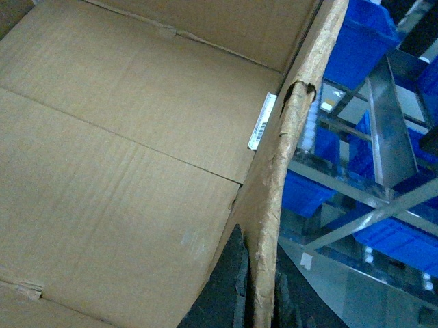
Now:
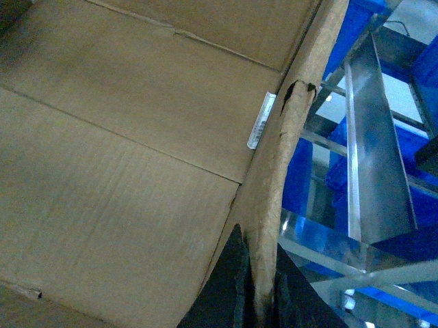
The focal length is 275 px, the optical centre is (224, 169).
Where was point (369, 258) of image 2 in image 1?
[390, 195]
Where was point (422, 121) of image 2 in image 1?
[424, 121]
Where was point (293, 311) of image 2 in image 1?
on the gripper
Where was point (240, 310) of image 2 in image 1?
on the gripper
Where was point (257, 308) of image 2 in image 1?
on the gripper
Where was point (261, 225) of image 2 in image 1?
on the gripper
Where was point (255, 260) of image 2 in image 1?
on the gripper
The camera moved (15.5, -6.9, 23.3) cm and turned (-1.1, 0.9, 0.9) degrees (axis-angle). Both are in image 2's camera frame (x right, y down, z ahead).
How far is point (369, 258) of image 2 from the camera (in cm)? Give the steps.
Same point in image 1: (390, 195)
Lens distortion: small
Without the rotation = (390, 195) rotated by (1.1, -0.9, -0.9) degrees = (384, 187)
Parallax in y = 187 − 258 = -71 px
Pixels from centre = 187 − 169 = 18 px
Depth = (focal length × move down − pixels from centre × move ahead) / parallax = (275 × (-6.9) − 18 × 23.3) / (-71) = (-1897.5 − 419.4) / (-71) = -2316.9 / (-71) = 32.6 cm
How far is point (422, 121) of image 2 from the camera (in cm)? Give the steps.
Same point in image 1: (424, 121)
Lens distortion: small
Without the rotation = (424, 121) rotated by (1.1, -0.9, -0.9) degrees = (417, 113)
Parallax in y = 113 − 121 = -8 px, too small to triangulate
Estimated depth ≈ 71.3 cm
